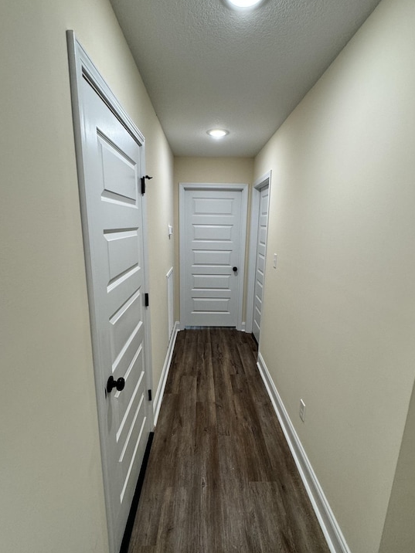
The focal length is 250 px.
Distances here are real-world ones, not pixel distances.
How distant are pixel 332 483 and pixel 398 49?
6.20 ft

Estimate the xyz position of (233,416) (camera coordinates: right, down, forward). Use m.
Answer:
(0.21, 1.18, 2.10)

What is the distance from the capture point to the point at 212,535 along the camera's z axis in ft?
4.17

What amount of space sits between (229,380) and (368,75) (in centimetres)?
251

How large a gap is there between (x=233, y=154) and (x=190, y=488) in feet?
10.9

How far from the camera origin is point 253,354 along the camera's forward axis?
317 centimetres

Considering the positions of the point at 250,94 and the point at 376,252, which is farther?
the point at 250,94

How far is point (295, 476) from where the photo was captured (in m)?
1.59

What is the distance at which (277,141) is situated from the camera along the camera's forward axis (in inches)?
93.6

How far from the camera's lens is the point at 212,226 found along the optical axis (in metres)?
3.58

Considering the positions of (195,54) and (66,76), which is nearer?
(66,76)

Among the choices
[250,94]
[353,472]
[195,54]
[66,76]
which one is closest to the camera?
[66,76]

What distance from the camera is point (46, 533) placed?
0.63 meters

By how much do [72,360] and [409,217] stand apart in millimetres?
1177

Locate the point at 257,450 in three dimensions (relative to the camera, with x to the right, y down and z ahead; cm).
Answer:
(36, 124, 178)

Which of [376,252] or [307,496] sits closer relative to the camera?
[376,252]

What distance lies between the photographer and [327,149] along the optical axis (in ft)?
4.76

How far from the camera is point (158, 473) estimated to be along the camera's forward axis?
159cm

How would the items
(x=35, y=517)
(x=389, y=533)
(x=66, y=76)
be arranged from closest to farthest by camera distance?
(x=35, y=517), (x=66, y=76), (x=389, y=533)

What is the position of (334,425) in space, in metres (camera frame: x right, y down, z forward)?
(0.64, 0.75, 1.27)

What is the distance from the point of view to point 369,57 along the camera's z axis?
3.55 ft

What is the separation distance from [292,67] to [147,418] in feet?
7.81

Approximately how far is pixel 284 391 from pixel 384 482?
1.13 meters
